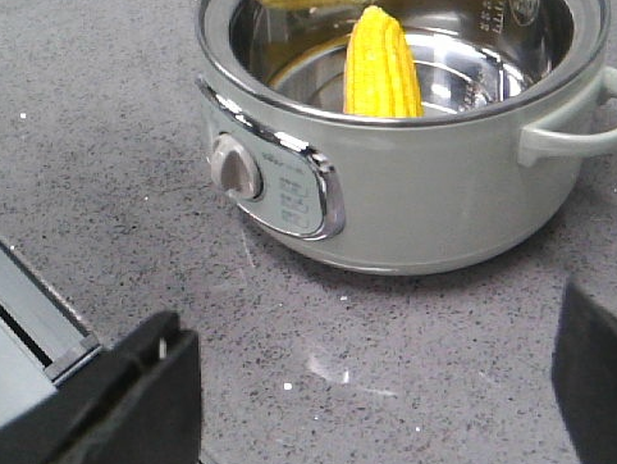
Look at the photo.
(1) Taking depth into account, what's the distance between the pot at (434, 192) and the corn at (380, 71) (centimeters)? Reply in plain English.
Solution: Measured in 3D, the distance from the pot at (434, 192) to the corn at (380, 71) is 10.1 centimeters.
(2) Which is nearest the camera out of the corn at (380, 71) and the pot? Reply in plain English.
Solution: Between the corn at (380, 71) and the pot, the lens is nearest to the pot.
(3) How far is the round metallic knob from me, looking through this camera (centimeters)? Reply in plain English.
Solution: Along the camera's viewing axis, the round metallic knob is 34.4 centimeters out.
